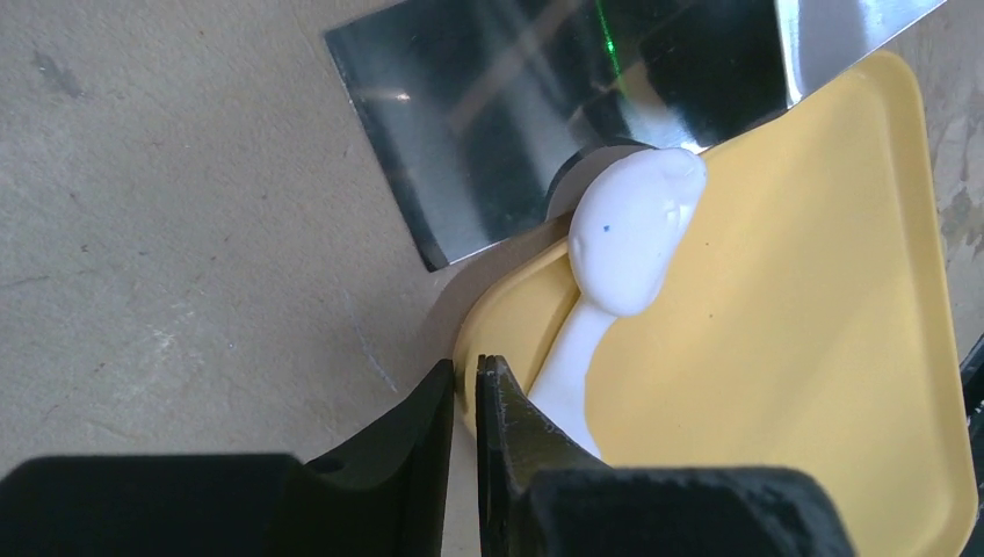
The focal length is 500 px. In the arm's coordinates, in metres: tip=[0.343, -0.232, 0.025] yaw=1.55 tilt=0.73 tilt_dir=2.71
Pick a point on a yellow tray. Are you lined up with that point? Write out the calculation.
Yellow tray: at (780, 366)
Spot straight below the gripper: (463, 353)
Error right in the picture ≈ 0.145 m
Error up in the picture ≈ -0.023 m
Picture right, in the arm's axes = (cos(yaw), sin(yaw)) = (cos(1.55), sin(1.55)) = (0.021, 1.000)
Picture up, in the arm's axes = (-sin(yaw), cos(yaw)) = (-1.000, 0.021)
Move = error right × picture right + error up × picture up = 0.145 × (0.021, 1.000) + (-0.023) × (-1.000, 0.021) = (0.026, 0.145) m
New position = tip + move = (0.343, -0.232) + (0.026, 0.145) = (0.369, -0.087) m
Distance to move = √(0.026² + 0.145²) = 0.147 m
Lined up (within 0.02 m)? 0.147 ≥ 0.02, so no
